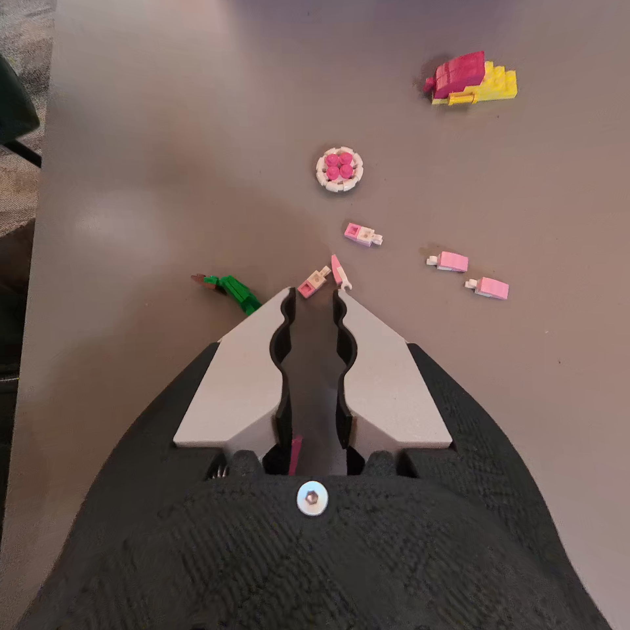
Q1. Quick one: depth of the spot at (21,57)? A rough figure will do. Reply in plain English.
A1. It's roughly 120 cm from the lens.

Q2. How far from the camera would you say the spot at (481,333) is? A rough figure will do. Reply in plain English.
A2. Roughly 14 cm.

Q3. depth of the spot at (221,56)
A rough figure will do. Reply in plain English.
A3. Somewhere near 19 cm.

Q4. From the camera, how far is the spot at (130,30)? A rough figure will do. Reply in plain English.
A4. The spot at (130,30) sits about 21 cm away.

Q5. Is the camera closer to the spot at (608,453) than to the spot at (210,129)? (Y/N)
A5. Y

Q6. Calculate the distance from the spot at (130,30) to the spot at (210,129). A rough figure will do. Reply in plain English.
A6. 12 cm

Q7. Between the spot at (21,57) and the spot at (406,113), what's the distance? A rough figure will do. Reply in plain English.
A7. That's roughly 203 cm.

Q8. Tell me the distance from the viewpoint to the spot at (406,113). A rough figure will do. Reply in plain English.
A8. 17 cm or so.

